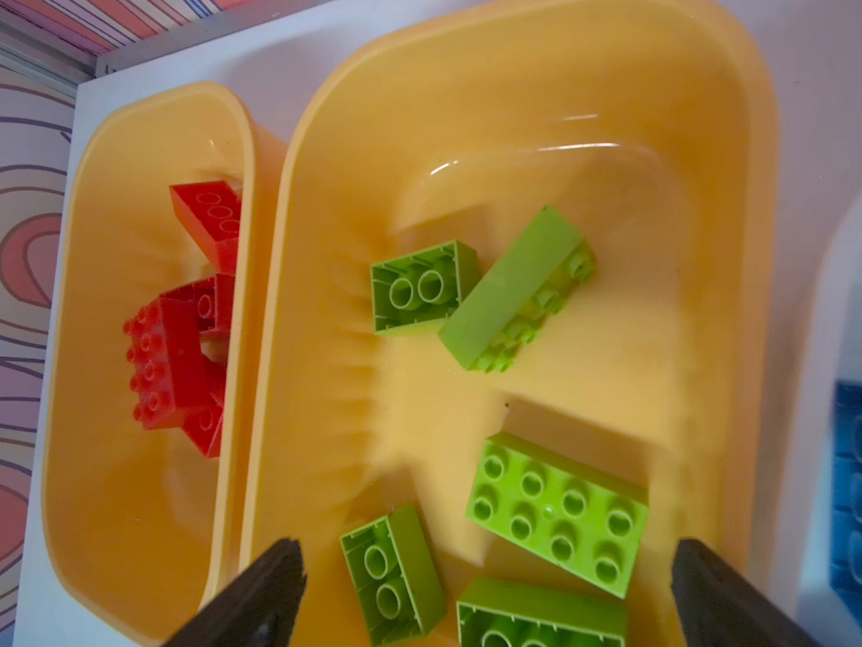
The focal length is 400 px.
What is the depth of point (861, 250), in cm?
8.4
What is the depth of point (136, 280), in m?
0.263
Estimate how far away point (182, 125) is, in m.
0.215
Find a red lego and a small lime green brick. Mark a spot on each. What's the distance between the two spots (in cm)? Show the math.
Red lego: at (208, 205), depth ≈ 24.2 cm
Small lime green brick: at (395, 579), depth ≈ 18.1 cm
Offset in the image plane ≈ 21.6 cm
Depth offset = 24.2 - 18.1 = 6.1 cm
Total distance = √(offset in the image plane² + depth offset²) = √(21.6² + 6.1²) = 22.4 cm
